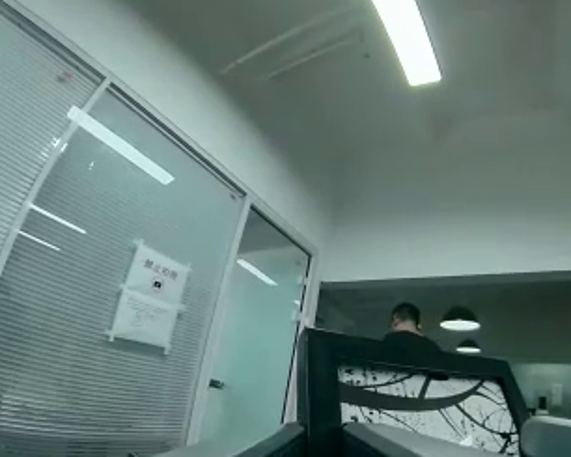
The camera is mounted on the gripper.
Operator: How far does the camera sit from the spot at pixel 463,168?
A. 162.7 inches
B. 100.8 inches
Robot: B
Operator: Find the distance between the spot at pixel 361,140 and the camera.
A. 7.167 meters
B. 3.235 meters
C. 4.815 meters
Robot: B
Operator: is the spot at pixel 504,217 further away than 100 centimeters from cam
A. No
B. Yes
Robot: B
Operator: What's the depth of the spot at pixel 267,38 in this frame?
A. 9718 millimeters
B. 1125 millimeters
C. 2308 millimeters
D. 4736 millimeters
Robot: C
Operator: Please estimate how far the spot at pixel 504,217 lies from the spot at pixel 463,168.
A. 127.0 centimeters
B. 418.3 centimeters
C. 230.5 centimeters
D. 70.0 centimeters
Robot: D
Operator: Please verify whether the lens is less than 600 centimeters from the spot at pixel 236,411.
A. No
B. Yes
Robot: B
